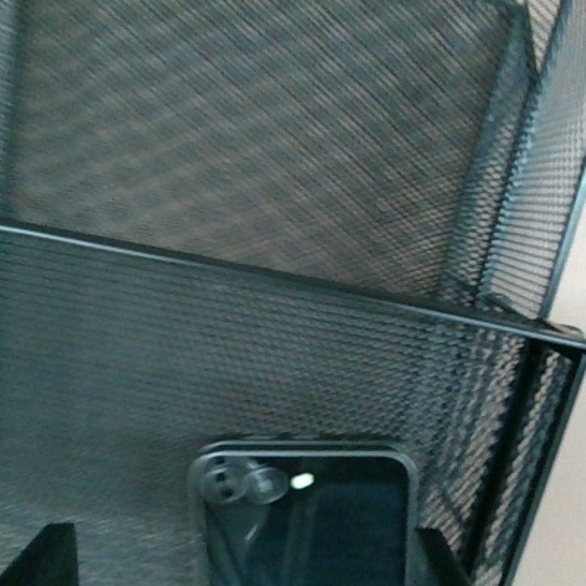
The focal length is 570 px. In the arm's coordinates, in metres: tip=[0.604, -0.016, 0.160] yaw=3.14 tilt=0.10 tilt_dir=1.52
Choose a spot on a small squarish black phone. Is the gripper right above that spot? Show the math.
Small squarish black phone: pixel (305, 554)
Where the gripper would land: (253, 493)
Gap right in the image ~ 0.017 m
Gap up in the image ~ -0.024 m
Image right, in the arm's axes = (cos(yaw), sin(yaw)) = (cos(3.14), sin(3.14)) = (-1.000, 0.002)
Image up, in the arm's axes = (-sin(yaw), cos(yaw)) = (-0.002, -1.000)
Move = gap right * image right + gap up * image up = 0.017 * (-1.000, 0.002) + (-0.024) * (-0.002, -1.000) = (-0.017, 0.024) m
New position = tip + move = (0.604, -0.016) + (-0.017, 0.024) = (0.587, 0.008) m
Distance to move = sqrt((-0.017)**2 + 0.024**2) = 0.029 m
Lined up (within 0.02 m)? 0.029 >= 0.02, so no
